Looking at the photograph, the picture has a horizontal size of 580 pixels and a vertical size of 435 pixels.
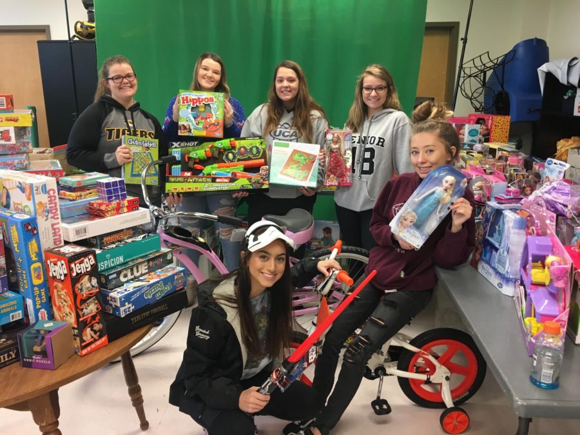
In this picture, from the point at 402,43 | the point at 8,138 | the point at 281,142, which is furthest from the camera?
the point at 402,43

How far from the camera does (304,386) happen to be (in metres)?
1.73

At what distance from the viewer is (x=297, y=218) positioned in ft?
7.52

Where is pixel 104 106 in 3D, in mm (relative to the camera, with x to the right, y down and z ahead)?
(-976, -582, 2434)

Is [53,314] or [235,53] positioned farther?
[235,53]

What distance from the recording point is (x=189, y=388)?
4.71ft

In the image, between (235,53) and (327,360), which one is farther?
(235,53)

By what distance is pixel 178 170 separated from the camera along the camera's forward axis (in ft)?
8.11

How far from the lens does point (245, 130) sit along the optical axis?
2.61 m

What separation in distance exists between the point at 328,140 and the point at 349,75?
1.05 m

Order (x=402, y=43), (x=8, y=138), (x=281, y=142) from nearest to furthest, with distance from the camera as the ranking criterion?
(x=8, y=138) → (x=281, y=142) → (x=402, y=43)

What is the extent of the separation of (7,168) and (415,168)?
4.97 ft

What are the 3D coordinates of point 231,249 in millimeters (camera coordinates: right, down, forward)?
(-338, 187, 2686)

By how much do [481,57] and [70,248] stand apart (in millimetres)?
4273

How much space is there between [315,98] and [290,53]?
1.20ft

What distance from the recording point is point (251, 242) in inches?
56.4

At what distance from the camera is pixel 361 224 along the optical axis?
252cm

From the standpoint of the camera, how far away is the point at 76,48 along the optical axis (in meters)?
3.82

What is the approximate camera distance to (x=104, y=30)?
3281 millimetres

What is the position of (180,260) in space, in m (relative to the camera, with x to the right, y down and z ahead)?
(-0.57, 0.22, 2.41)

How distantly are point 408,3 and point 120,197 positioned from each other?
8.28 feet

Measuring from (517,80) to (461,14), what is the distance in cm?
108
